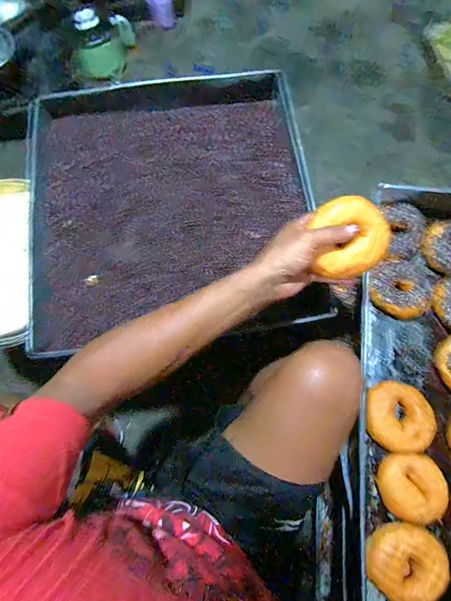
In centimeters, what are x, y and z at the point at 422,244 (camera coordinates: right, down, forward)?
(34.5, -9.8, 54.3)

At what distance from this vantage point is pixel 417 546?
431mm

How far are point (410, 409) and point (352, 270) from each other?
27.6cm

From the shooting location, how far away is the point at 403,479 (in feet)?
1.49

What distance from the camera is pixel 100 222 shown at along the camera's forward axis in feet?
1.75

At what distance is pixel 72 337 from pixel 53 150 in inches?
12.94

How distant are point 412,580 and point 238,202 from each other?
2.012ft

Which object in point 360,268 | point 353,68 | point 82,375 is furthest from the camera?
point 353,68

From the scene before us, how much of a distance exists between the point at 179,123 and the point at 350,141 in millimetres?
949

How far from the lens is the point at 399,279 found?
527 mm

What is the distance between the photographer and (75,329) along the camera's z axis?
1.597 feet

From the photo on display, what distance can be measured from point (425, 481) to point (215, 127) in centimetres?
68.9

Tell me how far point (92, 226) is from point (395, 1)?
1.50m

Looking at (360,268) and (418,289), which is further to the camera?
(418,289)

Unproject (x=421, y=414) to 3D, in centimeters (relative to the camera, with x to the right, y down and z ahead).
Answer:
(30.5, 17.7, 48.2)

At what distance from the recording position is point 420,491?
446 millimetres

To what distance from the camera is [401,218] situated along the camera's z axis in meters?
0.55

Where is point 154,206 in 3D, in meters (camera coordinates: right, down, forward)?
(-0.126, -0.167, 0.547)

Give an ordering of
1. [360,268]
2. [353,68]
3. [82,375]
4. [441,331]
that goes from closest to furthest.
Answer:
1. [82,375]
2. [360,268]
3. [441,331]
4. [353,68]

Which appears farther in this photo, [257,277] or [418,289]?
[418,289]

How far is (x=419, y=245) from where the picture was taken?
0.54 metres

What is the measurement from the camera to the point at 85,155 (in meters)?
0.55
